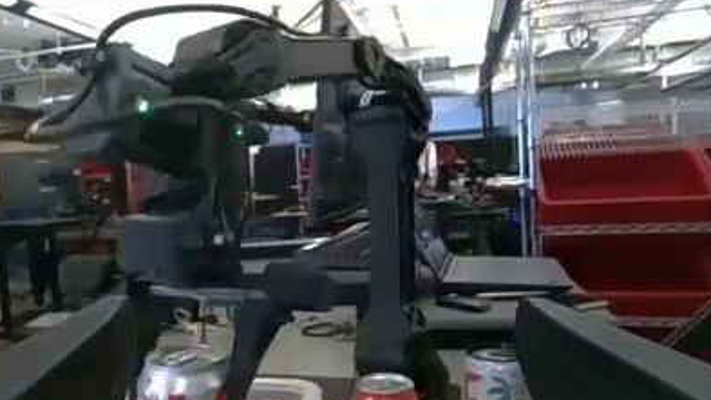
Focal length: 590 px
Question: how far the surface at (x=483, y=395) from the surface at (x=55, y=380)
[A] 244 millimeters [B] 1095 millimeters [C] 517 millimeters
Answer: [C] 517 millimeters

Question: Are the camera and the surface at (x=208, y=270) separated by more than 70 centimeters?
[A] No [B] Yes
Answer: [A] No

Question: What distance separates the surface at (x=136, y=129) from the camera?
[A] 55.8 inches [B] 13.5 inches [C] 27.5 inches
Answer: [B] 13.5 inches

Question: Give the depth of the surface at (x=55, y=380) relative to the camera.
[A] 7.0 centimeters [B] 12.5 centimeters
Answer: [A] 7.0 centimeters

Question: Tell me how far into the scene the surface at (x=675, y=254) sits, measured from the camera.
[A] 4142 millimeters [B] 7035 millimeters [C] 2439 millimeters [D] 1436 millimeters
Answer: [C] 2439 millimeters

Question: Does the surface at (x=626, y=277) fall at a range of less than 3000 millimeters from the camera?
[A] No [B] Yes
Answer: [B] Yes

